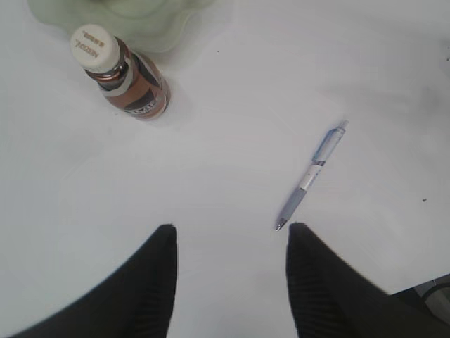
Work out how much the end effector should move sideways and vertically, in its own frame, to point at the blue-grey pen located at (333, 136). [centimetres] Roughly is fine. Move 12 cm right and 5 cm down.
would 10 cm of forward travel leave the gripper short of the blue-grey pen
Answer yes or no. yes
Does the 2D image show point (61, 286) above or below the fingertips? Point (61, 286) appears below the fingertips in the 2D image.
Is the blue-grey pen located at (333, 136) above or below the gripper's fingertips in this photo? In the photo, the blue-grey pen located at (333, 136) is above the gripper's fingertips.
